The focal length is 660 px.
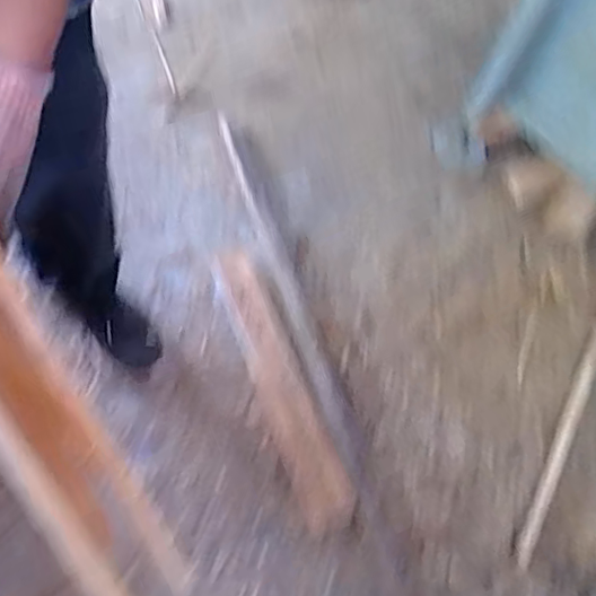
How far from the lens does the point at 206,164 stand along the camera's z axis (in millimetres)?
1218

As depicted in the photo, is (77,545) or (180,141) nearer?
(77,545)

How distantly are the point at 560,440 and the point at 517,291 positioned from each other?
0.934ft

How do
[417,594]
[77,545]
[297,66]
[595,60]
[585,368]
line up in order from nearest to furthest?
1. [77,545]
2. [417,594]
3. [595,60]
4. [585,368]
5. [297,66]

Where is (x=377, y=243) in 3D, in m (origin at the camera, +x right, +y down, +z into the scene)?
(0.148, -0.103, 1.222)

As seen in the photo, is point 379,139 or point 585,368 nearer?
point 585,368

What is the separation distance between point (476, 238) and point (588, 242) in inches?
8.02

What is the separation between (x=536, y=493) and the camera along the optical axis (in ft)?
3.309

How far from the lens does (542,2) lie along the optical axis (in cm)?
105.0

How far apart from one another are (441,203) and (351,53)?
1.379ft

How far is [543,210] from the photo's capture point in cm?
127.6

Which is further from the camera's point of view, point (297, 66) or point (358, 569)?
point (297, 66)

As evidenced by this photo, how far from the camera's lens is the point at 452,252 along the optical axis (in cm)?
123.3

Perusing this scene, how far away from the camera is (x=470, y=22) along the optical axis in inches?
59.85

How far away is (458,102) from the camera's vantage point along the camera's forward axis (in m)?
1.370

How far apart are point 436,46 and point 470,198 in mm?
438

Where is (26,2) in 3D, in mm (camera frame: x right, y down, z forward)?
(-172, -188, 408)

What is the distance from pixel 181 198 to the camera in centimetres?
118.2

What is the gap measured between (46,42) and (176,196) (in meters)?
0.757

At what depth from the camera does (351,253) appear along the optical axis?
3.943 ft

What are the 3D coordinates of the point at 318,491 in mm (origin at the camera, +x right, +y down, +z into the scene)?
(30, 278, 953)

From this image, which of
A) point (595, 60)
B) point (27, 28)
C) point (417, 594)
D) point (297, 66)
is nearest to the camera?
point (27, 28)

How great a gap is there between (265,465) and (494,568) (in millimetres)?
354
